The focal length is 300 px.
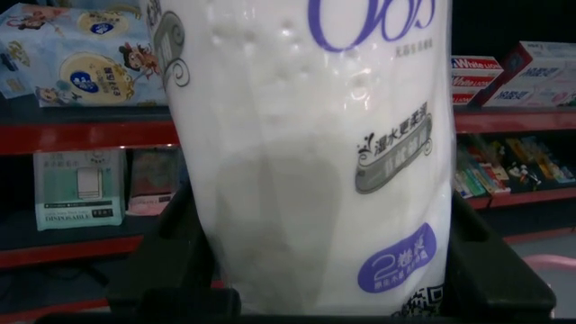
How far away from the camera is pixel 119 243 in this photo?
28.75 inches

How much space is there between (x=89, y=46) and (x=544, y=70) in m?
0.668

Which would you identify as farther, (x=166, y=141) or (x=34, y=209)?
(x=34, y=209)

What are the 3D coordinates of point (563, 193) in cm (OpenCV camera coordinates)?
(95.9, 10.3, 100.9)

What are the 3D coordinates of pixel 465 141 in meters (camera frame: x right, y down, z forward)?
(0.631, -0.075, 1.029)

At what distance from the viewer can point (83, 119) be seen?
397 mm

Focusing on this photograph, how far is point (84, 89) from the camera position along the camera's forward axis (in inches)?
14.75

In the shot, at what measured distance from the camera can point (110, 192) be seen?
711mm

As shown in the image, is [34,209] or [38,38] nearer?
[38,38]

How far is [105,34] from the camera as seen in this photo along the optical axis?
0.346 m

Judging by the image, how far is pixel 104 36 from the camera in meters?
0.344

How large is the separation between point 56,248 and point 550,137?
162.6 centimetres

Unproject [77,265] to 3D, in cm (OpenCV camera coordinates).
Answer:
(-68.6, 33.6, 96.6)

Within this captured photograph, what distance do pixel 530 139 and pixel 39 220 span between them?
1561 mm

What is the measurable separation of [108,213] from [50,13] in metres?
0.497

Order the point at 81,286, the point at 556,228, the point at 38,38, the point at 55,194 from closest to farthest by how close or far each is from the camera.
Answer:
the point at 38,38 < the point at 55,194 < the point at 81,286 < the point at 556,228

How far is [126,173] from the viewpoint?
0.758 m

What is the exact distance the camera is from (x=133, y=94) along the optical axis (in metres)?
0.393

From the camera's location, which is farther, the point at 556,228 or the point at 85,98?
the point at 556,228

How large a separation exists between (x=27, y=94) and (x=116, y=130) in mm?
130

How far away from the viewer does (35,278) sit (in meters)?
0.944

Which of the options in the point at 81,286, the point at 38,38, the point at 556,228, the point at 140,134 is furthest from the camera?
the point at 556,228

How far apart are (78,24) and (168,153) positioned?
1.632 feet
